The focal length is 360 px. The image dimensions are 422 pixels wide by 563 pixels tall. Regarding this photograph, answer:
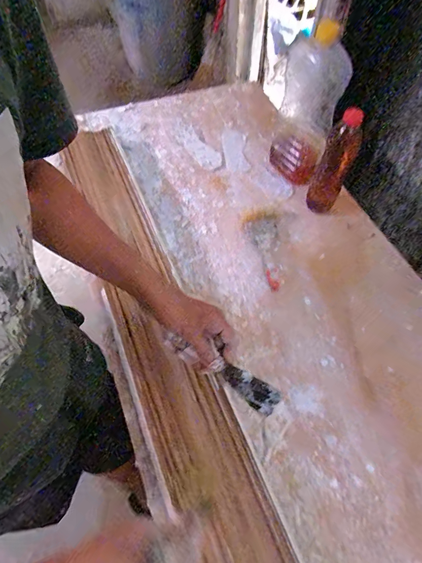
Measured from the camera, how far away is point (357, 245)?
0.712 m

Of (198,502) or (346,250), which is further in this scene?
(346,250)

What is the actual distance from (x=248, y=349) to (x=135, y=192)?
39.0cm

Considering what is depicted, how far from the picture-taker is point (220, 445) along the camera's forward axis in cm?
49.7

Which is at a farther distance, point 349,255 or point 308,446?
point 349,255

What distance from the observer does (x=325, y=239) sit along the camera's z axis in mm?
731

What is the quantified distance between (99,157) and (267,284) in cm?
46.5

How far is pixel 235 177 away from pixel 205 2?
1774 millimetres

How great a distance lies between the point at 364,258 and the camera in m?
0.699

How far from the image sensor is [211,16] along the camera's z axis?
78.75 inches

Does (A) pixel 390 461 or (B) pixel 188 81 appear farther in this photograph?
(B) pixel 188 81

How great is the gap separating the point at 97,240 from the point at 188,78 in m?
2.019

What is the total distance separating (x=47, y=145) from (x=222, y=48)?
2.072 m

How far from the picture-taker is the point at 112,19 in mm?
2331

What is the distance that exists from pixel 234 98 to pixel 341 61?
1.518 ft

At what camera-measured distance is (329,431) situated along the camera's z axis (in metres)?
0.550

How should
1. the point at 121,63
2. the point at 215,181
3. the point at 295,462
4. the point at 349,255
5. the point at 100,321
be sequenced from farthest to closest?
the point at 121,63 > the point at 215,181 > the point at 349,255 > the point at 100,321 > the point at 295,462

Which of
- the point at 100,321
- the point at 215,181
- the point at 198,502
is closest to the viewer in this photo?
the point at 198,502

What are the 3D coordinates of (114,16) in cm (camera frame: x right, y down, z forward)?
(-61.1, -167.2, 225.2)

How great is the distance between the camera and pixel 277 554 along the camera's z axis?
0.437 m

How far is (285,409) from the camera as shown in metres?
0.565

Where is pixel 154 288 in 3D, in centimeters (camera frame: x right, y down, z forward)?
(-7.4, 1.0, 46.9)

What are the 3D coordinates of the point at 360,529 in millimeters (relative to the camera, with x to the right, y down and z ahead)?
(203, 338, 485)
